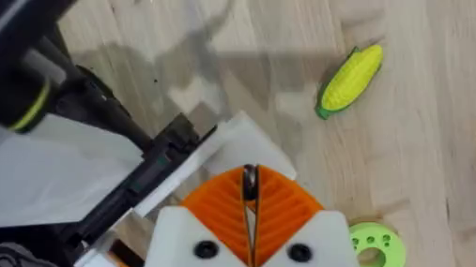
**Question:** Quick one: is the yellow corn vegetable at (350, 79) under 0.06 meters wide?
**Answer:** yes

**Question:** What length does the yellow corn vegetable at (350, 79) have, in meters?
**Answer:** 0.095 meters

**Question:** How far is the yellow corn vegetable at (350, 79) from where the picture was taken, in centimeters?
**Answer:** 35.3 centimeters

